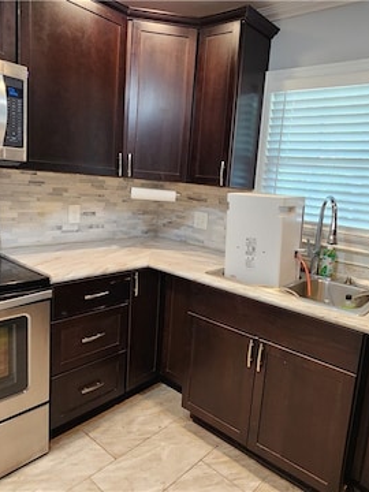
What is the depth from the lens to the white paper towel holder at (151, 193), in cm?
232.2
